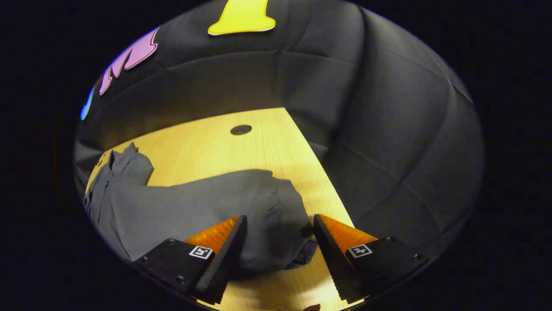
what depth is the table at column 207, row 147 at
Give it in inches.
Approximately 10 inches.

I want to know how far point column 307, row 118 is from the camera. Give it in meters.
Approximately 0.41 meters.

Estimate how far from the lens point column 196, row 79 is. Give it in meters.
About 0.27 meters from the camera.

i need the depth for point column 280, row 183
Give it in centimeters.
18 centimeters.

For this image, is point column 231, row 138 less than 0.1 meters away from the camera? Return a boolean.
False

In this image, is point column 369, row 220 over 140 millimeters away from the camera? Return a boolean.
True

